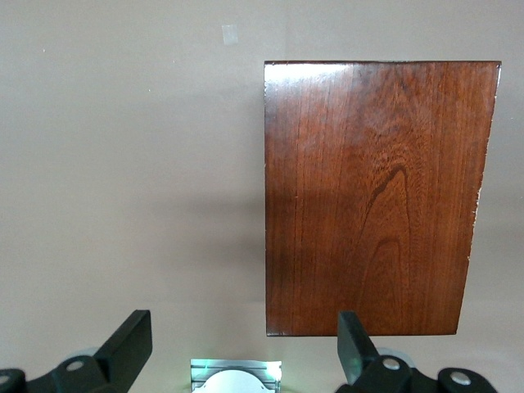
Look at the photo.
The dark-brown wooden box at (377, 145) on the left side of the tool? (yes/no) Answer: No
I'd like the distance from the camera to the dark-brown wooden box. In inches, please. Answer: 14.2
